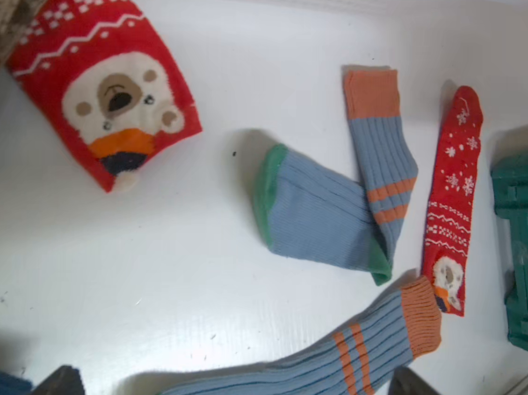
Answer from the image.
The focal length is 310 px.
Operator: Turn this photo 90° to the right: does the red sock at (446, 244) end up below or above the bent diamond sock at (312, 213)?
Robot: Below
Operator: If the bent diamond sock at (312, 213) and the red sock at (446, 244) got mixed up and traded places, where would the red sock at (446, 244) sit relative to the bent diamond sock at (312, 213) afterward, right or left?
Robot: Left
